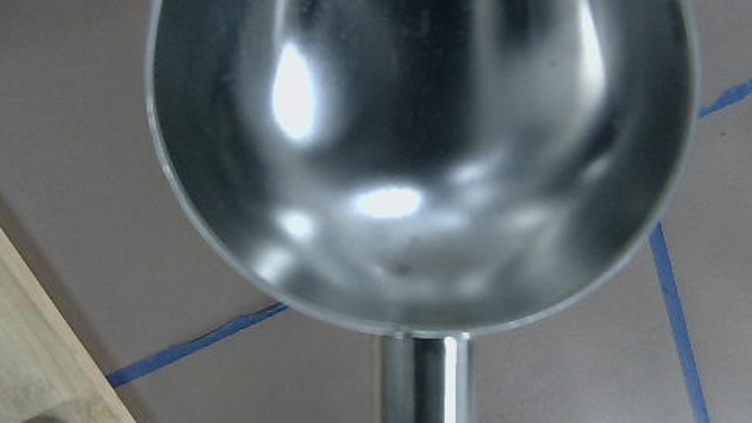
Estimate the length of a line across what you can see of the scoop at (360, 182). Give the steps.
Physical size ~ 10.1 cm
Opposite edges: (172, 182), (673, 182)
Size in pixels = 673 - 172 = 501 px
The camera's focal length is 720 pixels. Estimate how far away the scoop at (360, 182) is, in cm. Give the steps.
Distance = focal length * physical size / size in pixels = 720 * 10.1 / 501 = 14.5 cm
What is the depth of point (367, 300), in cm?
13.7
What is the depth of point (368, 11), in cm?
14.6
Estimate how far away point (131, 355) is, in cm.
41.0
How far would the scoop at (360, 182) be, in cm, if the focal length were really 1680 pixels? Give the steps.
Distance = focal length * physical size / size in pixels = 1680 * 10.1 / 501 = 33.9 cm
